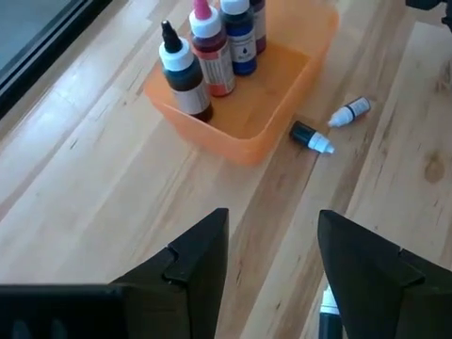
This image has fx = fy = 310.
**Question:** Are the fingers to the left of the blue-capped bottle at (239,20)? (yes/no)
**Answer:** No

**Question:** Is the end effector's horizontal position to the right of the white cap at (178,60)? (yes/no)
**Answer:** Yes

